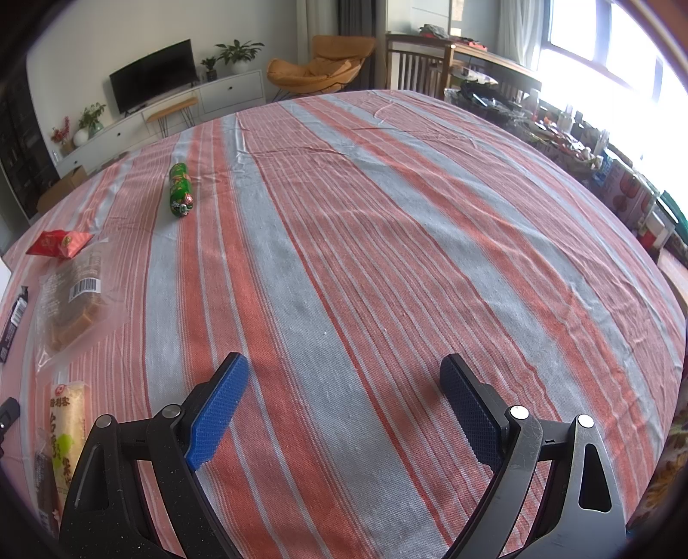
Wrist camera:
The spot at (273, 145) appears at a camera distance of 25.4cm.
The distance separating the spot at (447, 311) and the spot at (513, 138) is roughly 37.1cm.
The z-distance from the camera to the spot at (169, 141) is 31.4cm.
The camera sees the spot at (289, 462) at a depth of 8.6cm.
